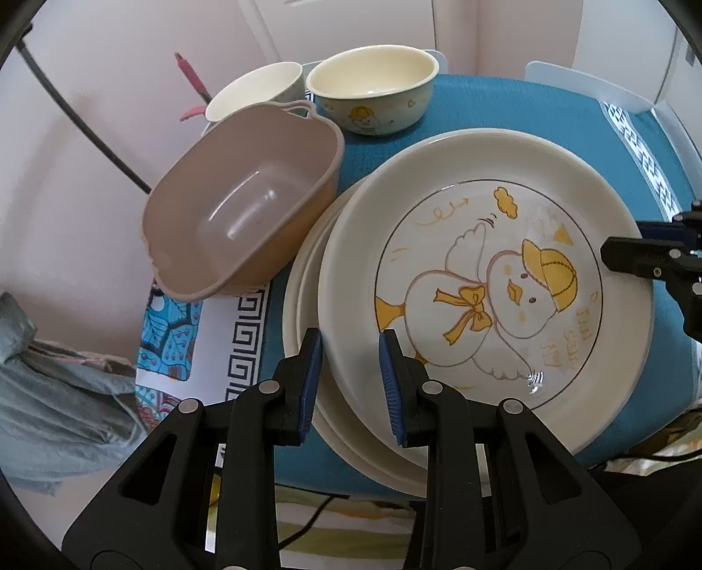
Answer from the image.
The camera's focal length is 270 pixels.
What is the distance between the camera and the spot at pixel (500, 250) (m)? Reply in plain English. The z-distance from the camera to the spot at pixel (500, 250) is 0.127 meters.
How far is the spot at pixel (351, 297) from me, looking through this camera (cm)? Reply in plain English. The z-distance from the camera to the spot at pixel (351, 297) is 12.4 centimeters.
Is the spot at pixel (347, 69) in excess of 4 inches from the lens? yep
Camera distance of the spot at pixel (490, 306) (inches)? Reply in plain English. Looking through the camera, the spot at pixel (490, 306) is about 4.8 inches away.
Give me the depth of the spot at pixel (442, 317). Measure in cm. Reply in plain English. The estimated depth of the spot at pixel (442, 317) from the camera is 12.6 centimeters.
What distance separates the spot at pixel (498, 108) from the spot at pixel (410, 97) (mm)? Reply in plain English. The spot at pixel (498, 108) and the spot at pixel (410, 97) sit about 113 millimeters from each other.
